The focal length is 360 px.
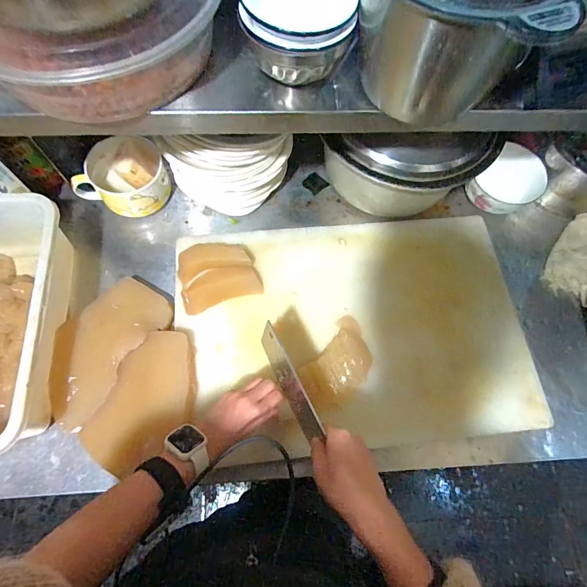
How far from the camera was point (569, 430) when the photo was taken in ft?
1.939

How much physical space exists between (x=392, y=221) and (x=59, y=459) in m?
0.699

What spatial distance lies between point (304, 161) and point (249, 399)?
529mm

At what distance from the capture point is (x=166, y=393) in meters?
0.546

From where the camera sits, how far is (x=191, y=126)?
0.526 metres

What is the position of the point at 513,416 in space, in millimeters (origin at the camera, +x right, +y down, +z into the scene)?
(355, 199, 582)

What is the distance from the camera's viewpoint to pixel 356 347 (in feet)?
1.966

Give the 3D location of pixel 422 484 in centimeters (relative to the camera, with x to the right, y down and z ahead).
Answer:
(44.6, 66.2, 125.1)

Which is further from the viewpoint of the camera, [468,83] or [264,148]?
[264,148]

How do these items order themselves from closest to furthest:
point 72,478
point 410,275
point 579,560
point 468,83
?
point 468,83
point 72,478
point 410,275
point 579,560

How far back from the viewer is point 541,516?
1.212m

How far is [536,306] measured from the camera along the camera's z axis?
0.669 m

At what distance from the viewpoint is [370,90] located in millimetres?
415

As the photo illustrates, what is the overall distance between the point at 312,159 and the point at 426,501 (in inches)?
46.18

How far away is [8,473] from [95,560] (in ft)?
1.065

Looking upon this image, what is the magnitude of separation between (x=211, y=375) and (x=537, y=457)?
0.535 metres

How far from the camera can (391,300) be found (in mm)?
659

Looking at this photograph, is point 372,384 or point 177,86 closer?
point 177,86

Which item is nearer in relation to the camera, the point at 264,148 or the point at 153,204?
the point at 264,148

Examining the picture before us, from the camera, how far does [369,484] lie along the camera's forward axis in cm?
38.1

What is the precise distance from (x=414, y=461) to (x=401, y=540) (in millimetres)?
237

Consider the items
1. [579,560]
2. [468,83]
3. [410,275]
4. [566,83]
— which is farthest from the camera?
[579,560]

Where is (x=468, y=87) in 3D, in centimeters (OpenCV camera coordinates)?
(18.7, -22.1, 38.8)
